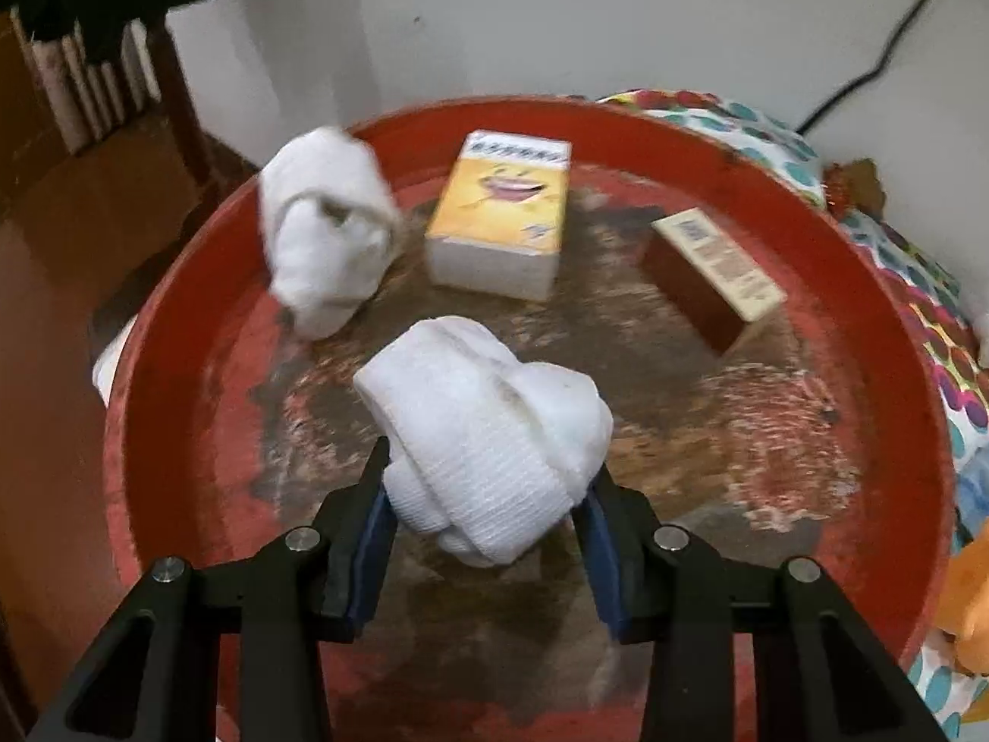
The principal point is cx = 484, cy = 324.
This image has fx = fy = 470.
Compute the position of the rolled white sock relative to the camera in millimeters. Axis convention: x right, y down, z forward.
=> (0, 21, 96)
